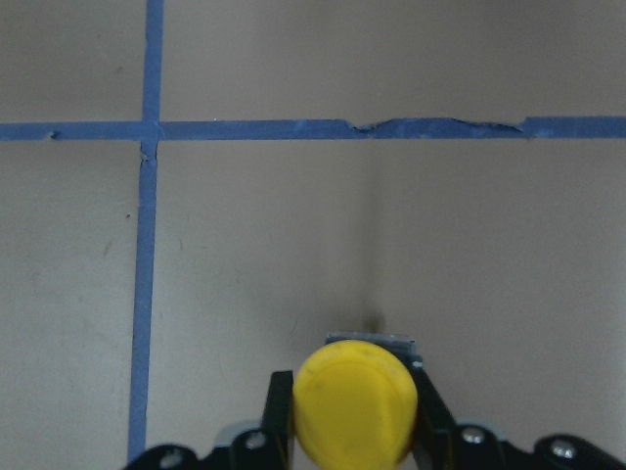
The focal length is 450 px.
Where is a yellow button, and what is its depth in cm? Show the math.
Pixel: (355, 394)
Edge pixels: (293, 404), (416, 404)
Size in pixels = 416 - 293 = 123 px
Physical size ≈ 3.6 cm
Depth = focal length × physical size / size in pixels = 450 × 3.6 / 123 = 13.2 cm
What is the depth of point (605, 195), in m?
0.205
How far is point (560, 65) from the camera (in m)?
0.208
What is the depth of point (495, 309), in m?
0.213
